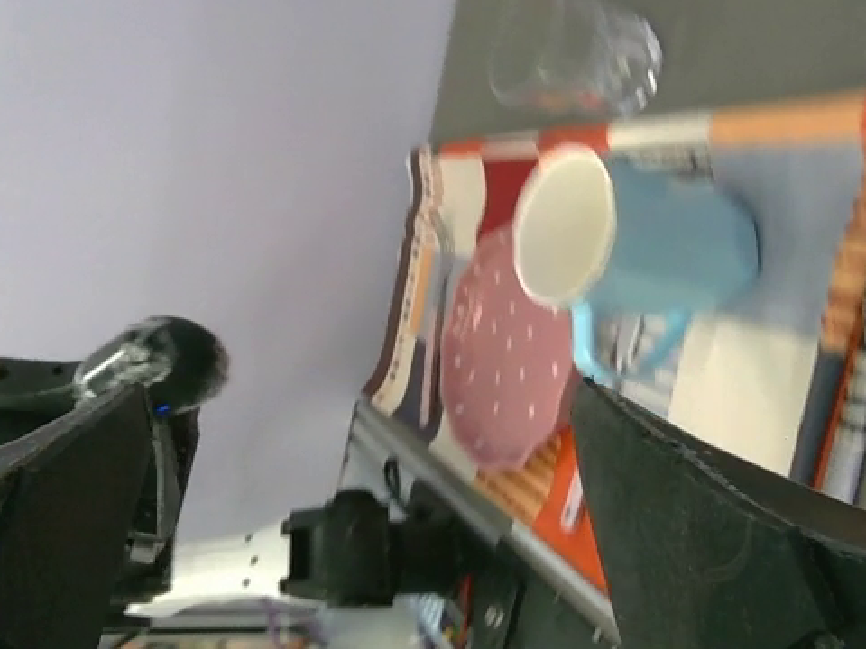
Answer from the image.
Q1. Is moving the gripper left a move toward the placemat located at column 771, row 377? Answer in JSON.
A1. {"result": false}

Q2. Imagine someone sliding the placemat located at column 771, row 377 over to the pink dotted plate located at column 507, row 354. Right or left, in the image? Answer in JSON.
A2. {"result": "left"}

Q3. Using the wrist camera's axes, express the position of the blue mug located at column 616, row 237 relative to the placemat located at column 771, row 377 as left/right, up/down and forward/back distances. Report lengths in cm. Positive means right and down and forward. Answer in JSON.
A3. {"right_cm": -9.2, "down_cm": -6.8, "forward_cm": -3.5}

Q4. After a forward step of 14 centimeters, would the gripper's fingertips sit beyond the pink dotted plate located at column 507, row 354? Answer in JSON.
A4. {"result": false}

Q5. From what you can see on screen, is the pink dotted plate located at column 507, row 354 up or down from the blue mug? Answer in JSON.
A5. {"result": "down"}

